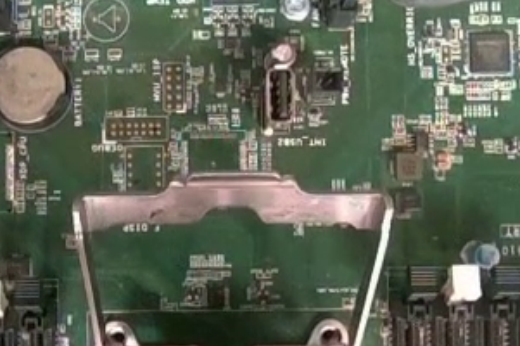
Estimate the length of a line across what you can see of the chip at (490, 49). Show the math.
Physical size ≈ 1.2 cm
Endpoints: (490, 32), (490, 75)
Size in the image = 75 - 32 = 43 px
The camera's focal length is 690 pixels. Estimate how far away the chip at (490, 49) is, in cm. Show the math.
Depth = focal length × physical size / size in the image = 690 × 1.2 / 43 = 19.3 cm
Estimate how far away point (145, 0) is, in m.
0.184
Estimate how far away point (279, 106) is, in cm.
17.0
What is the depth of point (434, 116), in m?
0.181
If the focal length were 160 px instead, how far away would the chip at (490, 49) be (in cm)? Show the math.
Depth = focal length × physical size / size in the image = 160 × 1.2 / 43 = 4.5 cm
